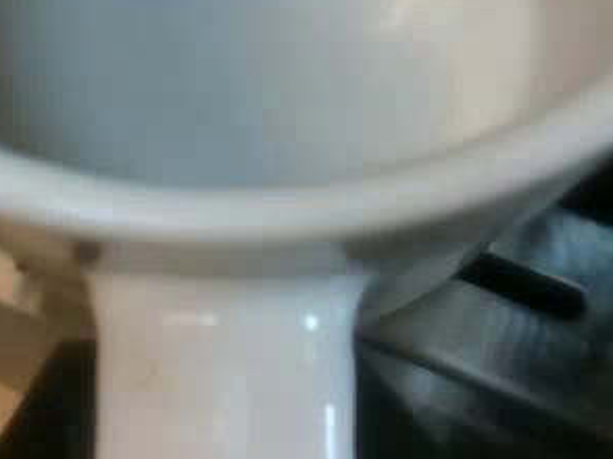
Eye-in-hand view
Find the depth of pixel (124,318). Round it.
About 0.09 m
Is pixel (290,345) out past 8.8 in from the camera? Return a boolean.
False
